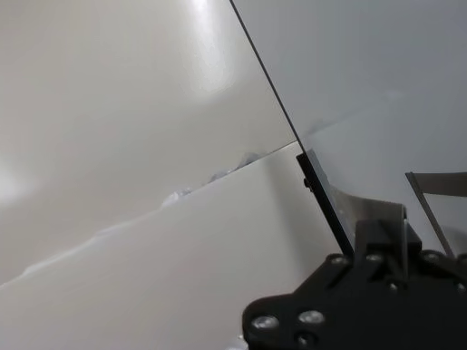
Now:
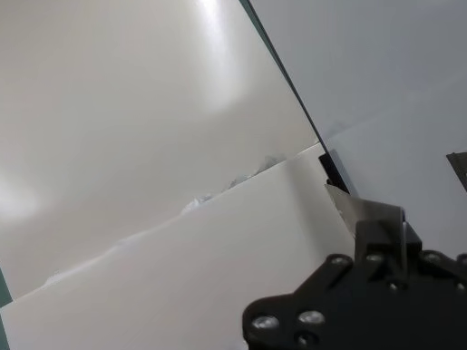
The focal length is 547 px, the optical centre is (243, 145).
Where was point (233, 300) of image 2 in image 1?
[209, 294]
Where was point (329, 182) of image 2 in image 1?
[306, 181]
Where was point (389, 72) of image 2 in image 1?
[355, 87]
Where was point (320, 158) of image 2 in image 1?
[297, 157]
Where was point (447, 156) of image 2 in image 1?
[406, 174]
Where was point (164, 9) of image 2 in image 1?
out of view
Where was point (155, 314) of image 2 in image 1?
[132, 305]
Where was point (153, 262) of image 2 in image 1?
[131, 254]
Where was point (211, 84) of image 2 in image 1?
[195, 76]
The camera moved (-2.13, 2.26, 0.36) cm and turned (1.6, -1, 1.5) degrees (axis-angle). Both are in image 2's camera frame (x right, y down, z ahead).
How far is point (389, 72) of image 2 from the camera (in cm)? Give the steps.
In image 1: (355, 87)
Lens distortion: small
With the camera's turn undone = (355, 87) rotated by (-1.6, 1, -1.5) degrees = (363, 99)
Disparity in y = 99 − 72 = 27 px
Pixels from centre = 99 − 145 = -46 px
Depth = (focal length × move down − pixels from centre × move ahead) ÷ disparity = (547 × 2.26 − (-46) × 0.36) ÷ 27 = (1236.22 − (-16.56)) ÷ 27 = 1252.78 ÷ 27 = 46.4 cm
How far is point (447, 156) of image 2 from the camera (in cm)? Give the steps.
In image 1: (406, 174)
Lens distortion: small
With the camera's turn undone = (406, 174) rotated by (-1.6, 1, -1.5) degrees = (418, 185)
Disparity in x = 418 − 447 = -29 px
Pixels from centre = 418 − 243 = 175 px
Depth = (focal length × move right − pixels from centre × move ahead) ÷ disparity = (547 × (-2.13) − 175 × 0.36) ÷ (-29) = (-1165.11 − 63) ÷ (-29) = -1228.11 ÷ (-29) = 42.3 cm
